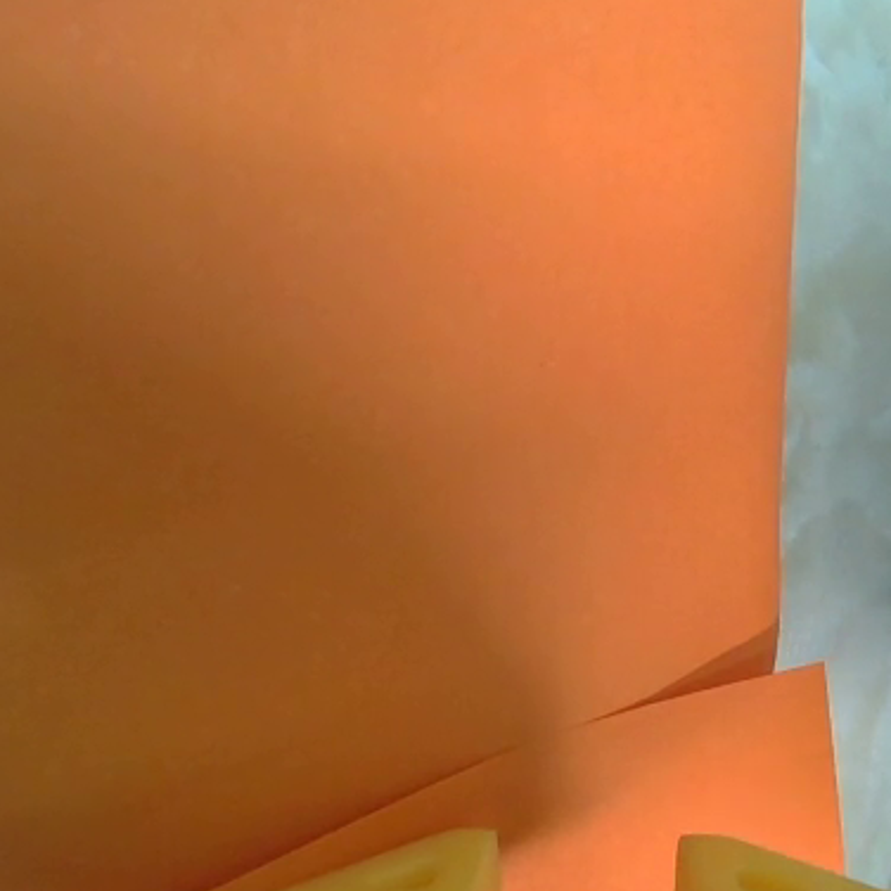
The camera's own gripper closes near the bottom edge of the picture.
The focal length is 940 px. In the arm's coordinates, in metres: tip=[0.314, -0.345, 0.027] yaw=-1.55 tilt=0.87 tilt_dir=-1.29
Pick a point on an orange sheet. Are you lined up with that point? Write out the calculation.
Orange sheet: at (321, 309)
Going straight down, the gripper lands at: (518, 838)
Gap right in the image: about -0.019 m
Gap up in the image: about 0.055 m
Image right, in the arm's axes = (cos(yaw), sin(yaw)) = (cos(-1.55), sin(-1.55)) = (0.021, -1.000)
Image up, in the arm's axes = (-sin(yaw), cos(yaw)) = (1.000, 0.021)
Move = gap right * image right + gap up * image up = -0.019 * (0.021, -1.000) + 0.055 * (1.000, 0.021) = (0.055, 0.020) m
Goal = tip + move = (0.314, -0.345) + (0.055, 0.020) = (0.369, -0.325) m
Distance to move = sqrt(0.055^2 + 0.020^2) = 0.059 m
Lined up (within 0.02 m)? 0.059 >= 0.02, so no
